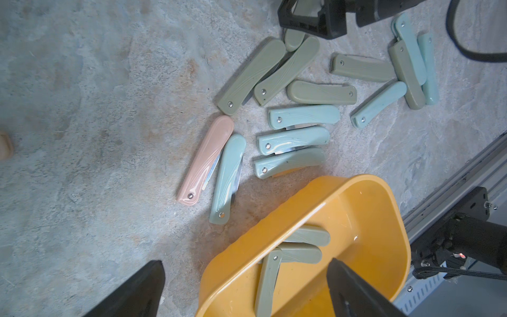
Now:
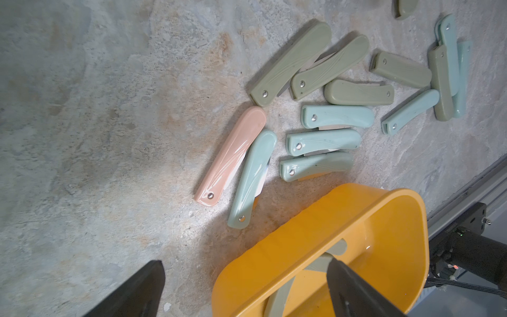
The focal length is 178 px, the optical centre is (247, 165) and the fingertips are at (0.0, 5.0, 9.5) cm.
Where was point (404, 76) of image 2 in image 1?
[364, 73]
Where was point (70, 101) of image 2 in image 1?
[70, 127]
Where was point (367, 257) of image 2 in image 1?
[356, 248]
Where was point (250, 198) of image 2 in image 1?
[227, 196]
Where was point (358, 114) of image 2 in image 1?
[323, 112]
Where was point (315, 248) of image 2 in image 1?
[279, 233]
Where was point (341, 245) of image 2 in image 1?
[324, 236]
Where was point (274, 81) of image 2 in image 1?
[237, 92]
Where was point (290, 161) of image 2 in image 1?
[262, 160]
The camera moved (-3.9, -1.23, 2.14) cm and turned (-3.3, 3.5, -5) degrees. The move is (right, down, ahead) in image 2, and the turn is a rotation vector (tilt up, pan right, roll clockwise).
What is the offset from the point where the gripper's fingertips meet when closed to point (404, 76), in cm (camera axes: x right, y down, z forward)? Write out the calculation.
Same point in image 1: (364, 73)
Lens distortion: small
Without the rotation = (364, 73) rotated by (3.3, -3.5, 5) degrees = (360, 74)
Disparity in x = 360 - 404 = -44 px
Pixels from centre = 360 - 247 = 113 px
Depth = (focal length * move right - pixels from centre * move ahead) / disparity = (178 * (-3.9) - 113 * 2.14) / (-44) = (-694.2 - 241.82) / (-44) = -936.02 / (-44) = 21.3 cm
Right of the camera: about 18.9 cm
Down from the camera: about -10.1 cm
Offset = (right, down, depth) - fingertips = (18.9, -10.1, 21.3) - (0.0, 5.0, 9.5) = (18.9, -15.1, 11.8) cm
Is that point where the fingertips would close? no
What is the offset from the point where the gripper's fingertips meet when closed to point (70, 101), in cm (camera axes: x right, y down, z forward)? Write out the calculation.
Same point in image 1: (70, 127)
Lens distortion: small
Without the rotation = (70, 127) rotated by (3.3, -3.5, 5) degrees = (48, 96)
Disparity in x = 48 - 70 = -22 px
Pixels from centre = 48 - 247 = -199 px
Depth = (focal length * move right - pixels from centre * move ahead) / disparity = (178 * (-3.9) - (-199) * 2.14) / (-22) = (-694.2 - (-425.86)) / (-22) = -268.34 / (-22) = 12.2 cm
Right of the camera: about -12.1 cm
Down from the camera: about -4.2 cm
Offset = (right, down, depth) - fingertips = (-12.1, -4.2, 12.2) - (0.0, 5.0, 9.5) = (-12.1, -9.2, 2.7) cm
Is that point where the fingertips would close? no
